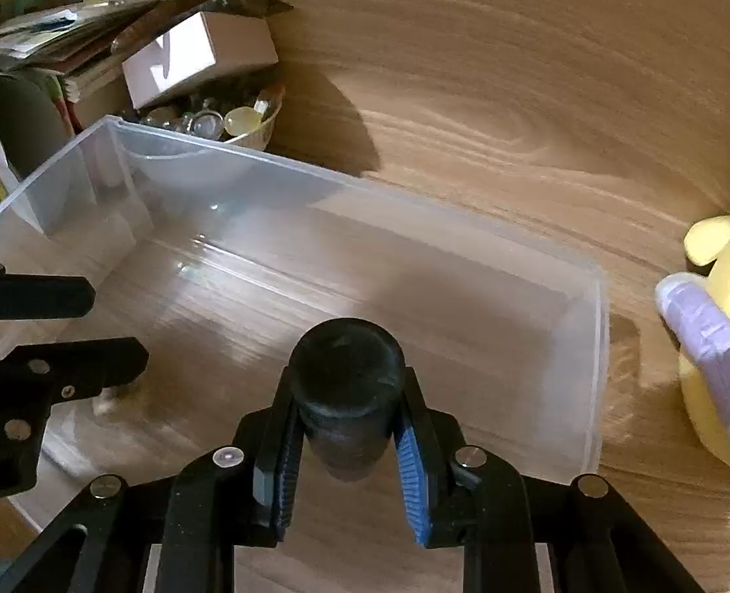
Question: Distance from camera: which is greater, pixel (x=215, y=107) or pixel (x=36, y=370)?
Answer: Pixel (x=215, y=107)

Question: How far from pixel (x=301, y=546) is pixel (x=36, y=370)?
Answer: 0.115m

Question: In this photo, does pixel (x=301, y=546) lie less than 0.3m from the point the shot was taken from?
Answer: Yes

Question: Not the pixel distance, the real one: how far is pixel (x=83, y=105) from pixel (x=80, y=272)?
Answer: 0.107m

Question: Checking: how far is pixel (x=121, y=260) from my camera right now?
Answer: 0.214m

